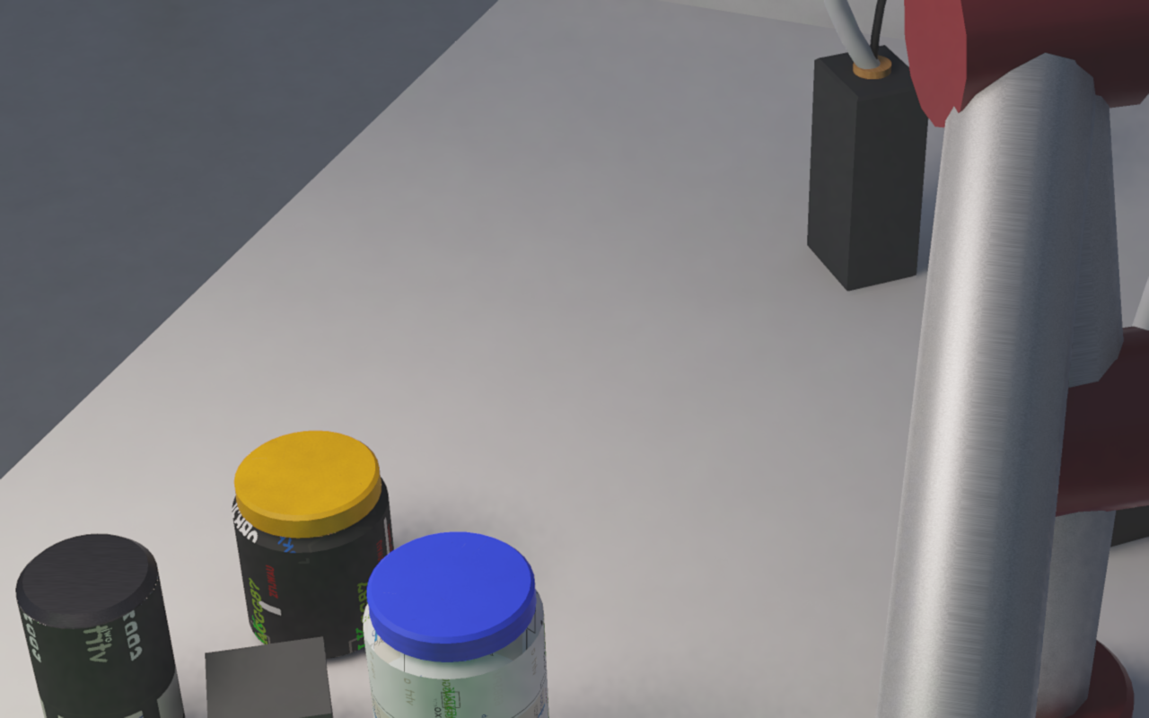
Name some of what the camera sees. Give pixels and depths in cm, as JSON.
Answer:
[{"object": "jar", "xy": [455, 631], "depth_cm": 92.6}]

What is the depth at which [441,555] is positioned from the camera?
0.969 metres

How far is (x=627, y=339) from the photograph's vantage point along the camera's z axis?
1.355 metres

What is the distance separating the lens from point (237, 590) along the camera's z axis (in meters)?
1.166

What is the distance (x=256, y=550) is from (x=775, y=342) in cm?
40.8

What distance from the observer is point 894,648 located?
0.842 m

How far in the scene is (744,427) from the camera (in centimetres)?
127.5

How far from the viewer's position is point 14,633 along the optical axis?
44.99 inches

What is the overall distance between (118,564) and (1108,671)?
48.2 cm

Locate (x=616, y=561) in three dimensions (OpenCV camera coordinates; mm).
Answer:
(23, 112, 1177)

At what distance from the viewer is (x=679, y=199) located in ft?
4.905

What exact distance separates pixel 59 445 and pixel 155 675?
30.9cm

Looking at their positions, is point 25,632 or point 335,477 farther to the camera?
point 335,477

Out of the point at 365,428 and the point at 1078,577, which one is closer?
the point at 1078,577

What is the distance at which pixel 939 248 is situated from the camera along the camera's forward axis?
2.901 ft

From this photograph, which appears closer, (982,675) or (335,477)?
(982,675)

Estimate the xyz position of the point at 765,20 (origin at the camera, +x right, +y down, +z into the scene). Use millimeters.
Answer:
(155, -275, 1723)

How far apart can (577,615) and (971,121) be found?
1.260 ft
